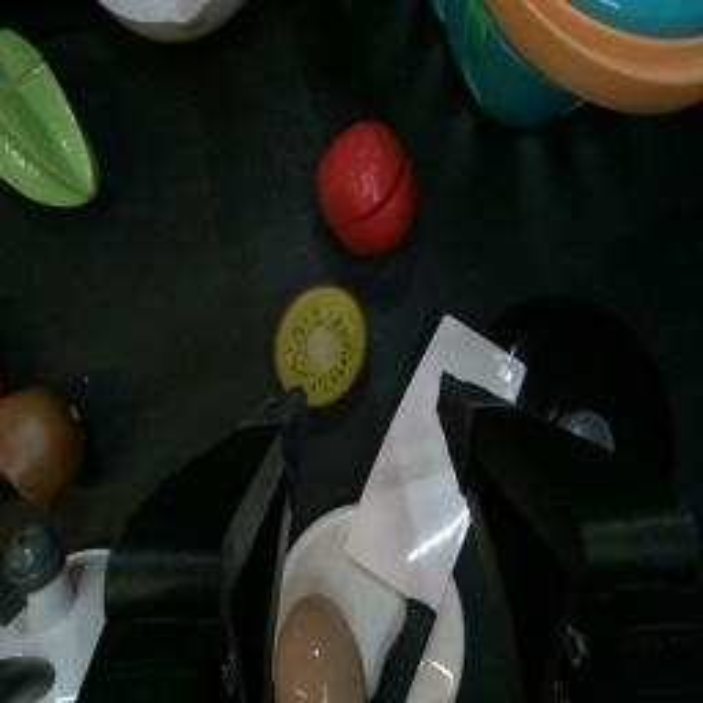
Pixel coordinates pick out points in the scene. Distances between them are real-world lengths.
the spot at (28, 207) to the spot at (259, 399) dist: 186 millimetres.
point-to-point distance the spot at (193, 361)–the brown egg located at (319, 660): 154 millimetres.
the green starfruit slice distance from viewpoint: 253 millimetres.
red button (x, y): Red button not visible.
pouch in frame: False.
